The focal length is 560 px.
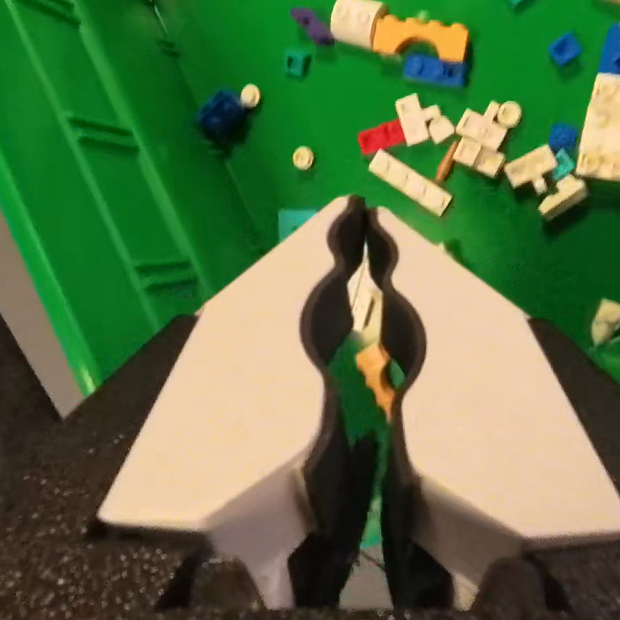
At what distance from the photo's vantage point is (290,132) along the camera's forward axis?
0.22 meters

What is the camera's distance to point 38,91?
0.518 feet

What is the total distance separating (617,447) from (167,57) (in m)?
0.22

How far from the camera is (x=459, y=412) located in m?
0.08

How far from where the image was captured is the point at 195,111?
8.79 inches

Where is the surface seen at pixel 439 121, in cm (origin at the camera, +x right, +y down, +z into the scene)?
(4.7, -6.8, 19.2)

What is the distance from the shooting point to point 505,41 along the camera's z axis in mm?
183

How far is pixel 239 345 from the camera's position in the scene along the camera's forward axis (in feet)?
0.30

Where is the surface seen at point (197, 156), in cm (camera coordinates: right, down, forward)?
(-4.1, -6.0, 21.3)

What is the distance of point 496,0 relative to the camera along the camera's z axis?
0.596 feet

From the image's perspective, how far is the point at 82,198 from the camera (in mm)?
156

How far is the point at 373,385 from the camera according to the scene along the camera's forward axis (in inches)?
8.27

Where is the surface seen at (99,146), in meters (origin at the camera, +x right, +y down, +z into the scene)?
(-0.061, -0.050, 0.170)
